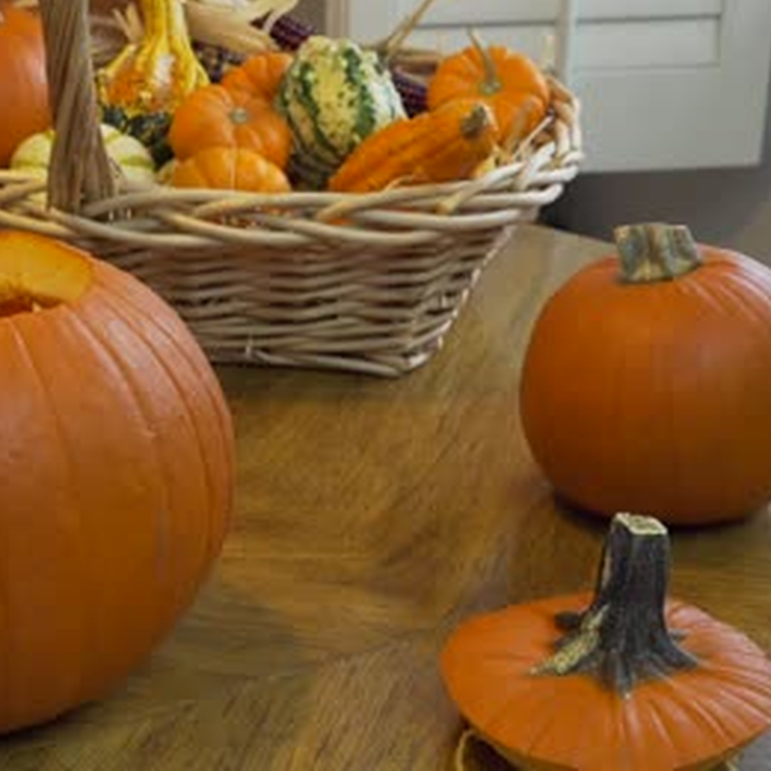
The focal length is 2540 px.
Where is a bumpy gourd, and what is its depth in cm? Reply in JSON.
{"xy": [333, 105], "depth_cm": 169.6}
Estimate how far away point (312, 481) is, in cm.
147.2
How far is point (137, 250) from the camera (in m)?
1.576
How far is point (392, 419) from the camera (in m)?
1.579
